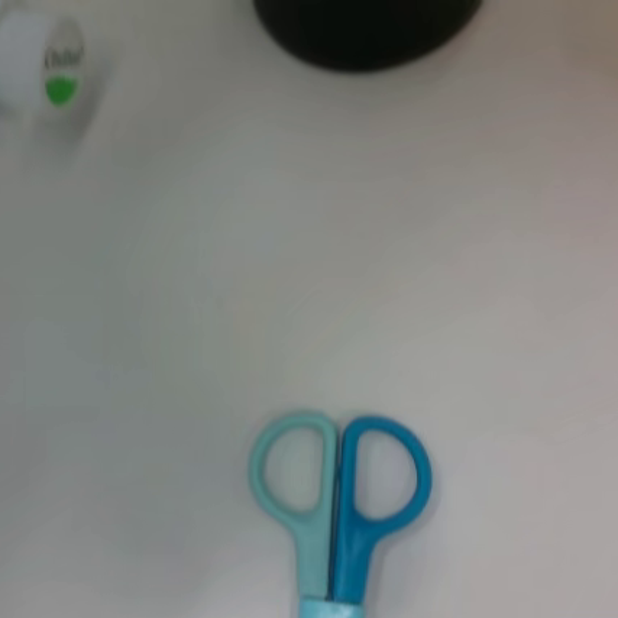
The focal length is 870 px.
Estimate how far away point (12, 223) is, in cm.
30.2
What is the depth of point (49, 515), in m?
0.28
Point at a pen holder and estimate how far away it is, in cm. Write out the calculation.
Pixel: (336, 35)
Edges: (272, 36), (453, 36)
Size in the image = 453 − 272 = 181 px
Real size ≈ 5.7 cm
Distance = focal length × real size / size in the image = 870 × 5.7 / 181 = 27.4 cm
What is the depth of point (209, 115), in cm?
29.5
